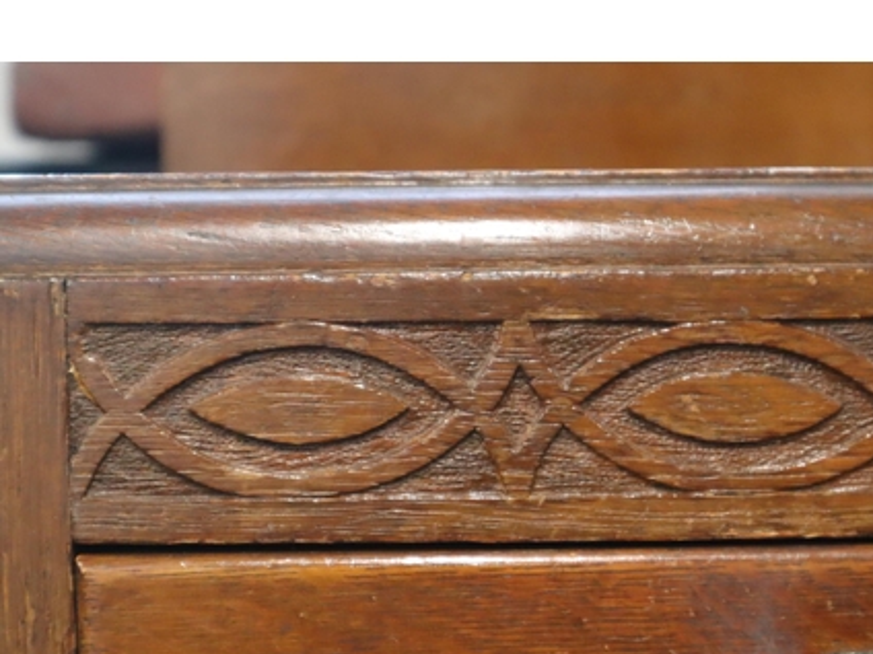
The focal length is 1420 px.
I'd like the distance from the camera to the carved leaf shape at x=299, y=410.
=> 339 millimeters
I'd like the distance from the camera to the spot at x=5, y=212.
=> 333 millimeters
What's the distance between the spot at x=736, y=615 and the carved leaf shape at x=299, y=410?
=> 116 millimeters
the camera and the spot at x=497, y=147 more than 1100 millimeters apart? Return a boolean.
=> false
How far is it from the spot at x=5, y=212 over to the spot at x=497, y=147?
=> 169 millimeters
